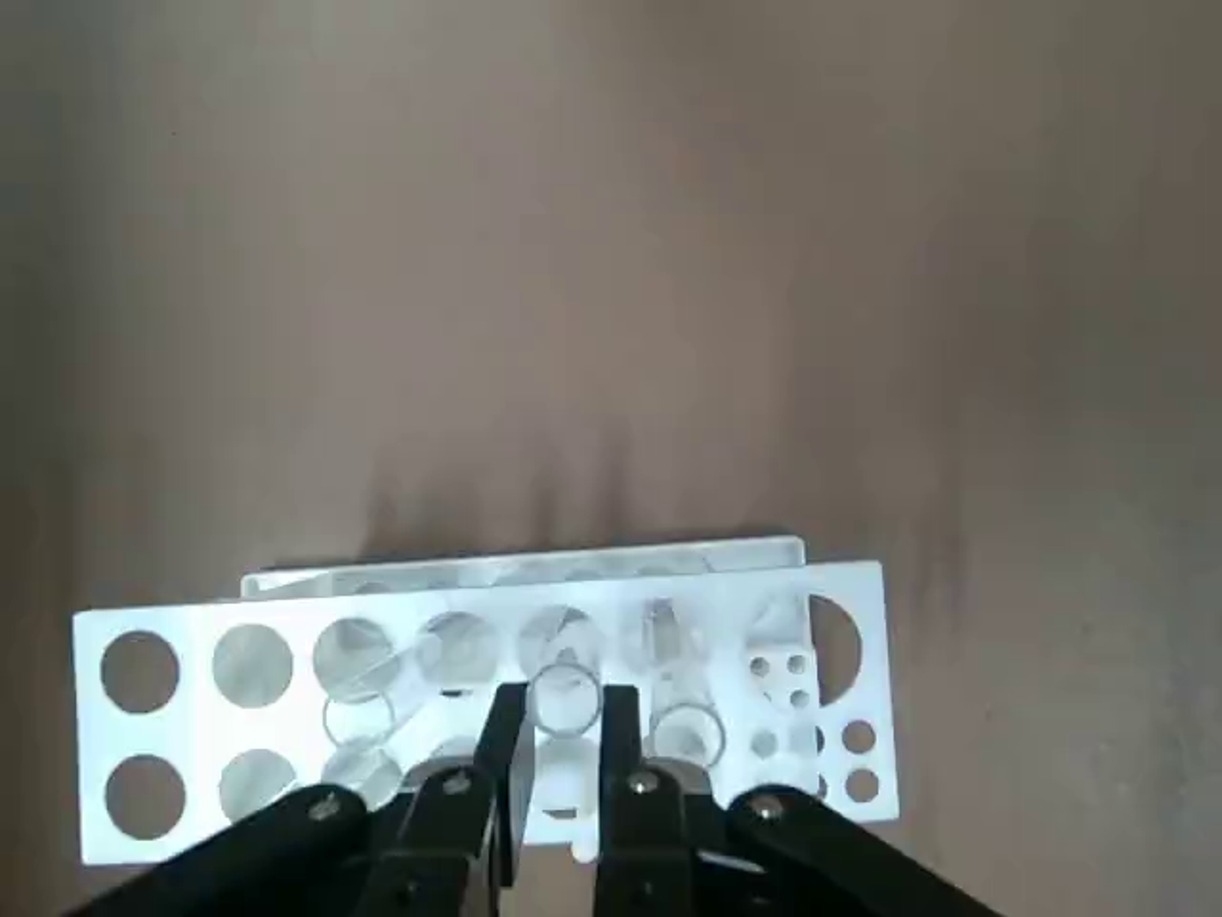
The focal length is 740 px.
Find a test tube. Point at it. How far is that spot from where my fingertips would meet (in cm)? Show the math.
Where the fingertips would meet: at (573, 720), depth ≈ 15.6 cm
Test tube: at (566, 682), depth ≈ 17.8 cm
Ahead = object depth - fingertip depth = 17.8 - 15.6 = 2.2 cm
Right of the fingertips ≈ -0.3 cm
Down from the fingertips ≈ -0.1 cm
Straight-line distance = √(ahead² + right² + down²) = √(2.2² + (-0.3)² + (-0.1)²) = 2.2 cm
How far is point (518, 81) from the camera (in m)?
0.296
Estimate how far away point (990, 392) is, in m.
0.288
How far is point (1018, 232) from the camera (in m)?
0.290
